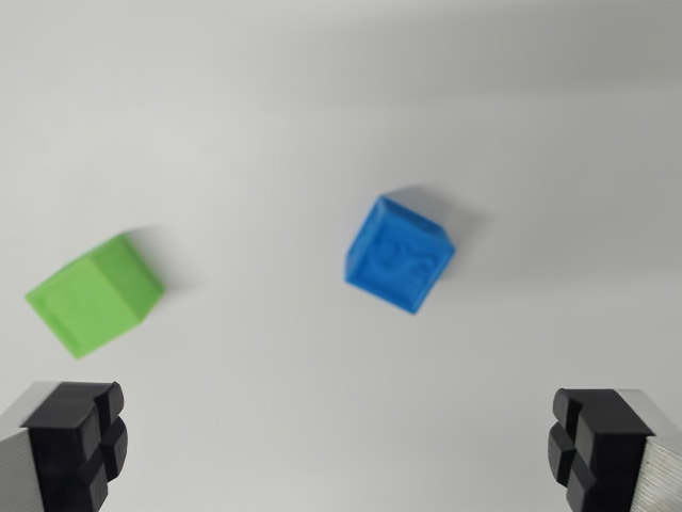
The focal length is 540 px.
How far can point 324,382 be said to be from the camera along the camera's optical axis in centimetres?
43.2

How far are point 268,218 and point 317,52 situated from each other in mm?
117

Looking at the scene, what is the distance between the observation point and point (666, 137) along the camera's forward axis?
0.372 meters

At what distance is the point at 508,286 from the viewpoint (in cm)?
40.6

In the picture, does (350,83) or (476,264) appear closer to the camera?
(350,83)

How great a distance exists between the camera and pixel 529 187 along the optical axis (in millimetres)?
382

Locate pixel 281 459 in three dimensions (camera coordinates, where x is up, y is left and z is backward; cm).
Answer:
(-16.9, 5.7, -45.6)

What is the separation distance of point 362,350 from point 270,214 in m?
0.128

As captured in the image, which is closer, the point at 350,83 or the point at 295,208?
the point at 350,83

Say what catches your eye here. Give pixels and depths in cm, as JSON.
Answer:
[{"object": "small blue plastic cube", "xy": [400, 253], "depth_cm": 34.7}, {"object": "light green plastic cube", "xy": [93, 293], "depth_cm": 35.3}, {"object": "plain white tabletop", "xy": [265, 128], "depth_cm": 36.9}]

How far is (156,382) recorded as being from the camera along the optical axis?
0.432 metres

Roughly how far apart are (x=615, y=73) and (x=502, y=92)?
7.4 centimetres

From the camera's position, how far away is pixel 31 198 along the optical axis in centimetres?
38.5

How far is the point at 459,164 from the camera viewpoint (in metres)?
0.377

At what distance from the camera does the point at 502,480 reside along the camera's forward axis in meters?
0.463

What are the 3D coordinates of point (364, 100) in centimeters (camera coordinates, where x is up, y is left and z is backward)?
(10.6, -1.0, -36.4)

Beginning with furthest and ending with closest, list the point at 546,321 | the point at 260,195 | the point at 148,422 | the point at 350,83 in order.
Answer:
the point at 148,422 > the point at 546,321 > the point at 260,195 > the point at 350,83

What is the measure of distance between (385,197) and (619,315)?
0.666ft
